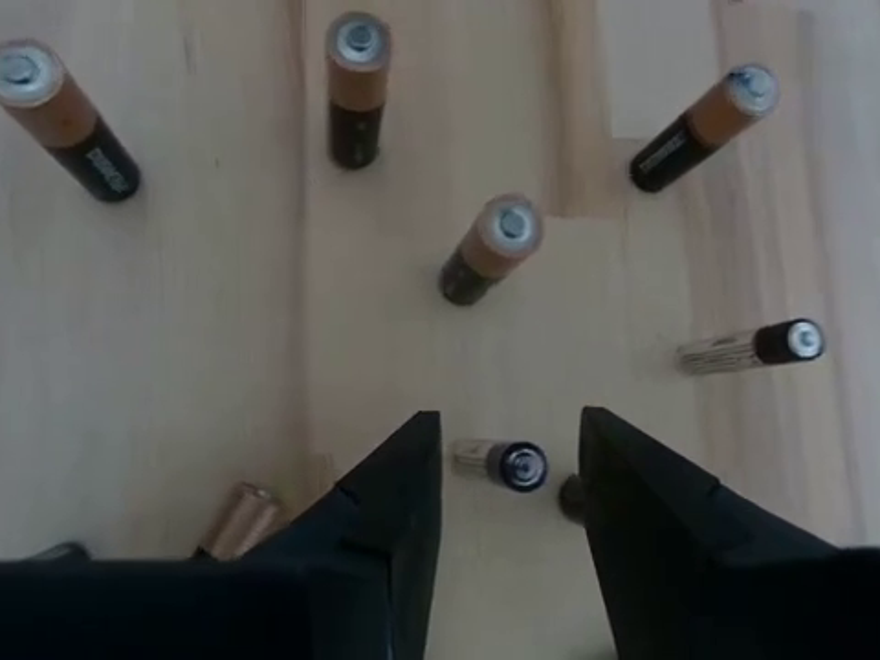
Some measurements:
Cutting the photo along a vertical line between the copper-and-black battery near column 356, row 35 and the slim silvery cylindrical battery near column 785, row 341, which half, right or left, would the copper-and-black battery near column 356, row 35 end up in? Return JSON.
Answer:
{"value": "left"}
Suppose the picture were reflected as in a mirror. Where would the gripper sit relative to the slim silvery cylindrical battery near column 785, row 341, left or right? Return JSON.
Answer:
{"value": "right"}
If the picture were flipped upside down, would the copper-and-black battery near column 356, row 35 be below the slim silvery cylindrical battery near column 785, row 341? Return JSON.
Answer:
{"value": "yes"}
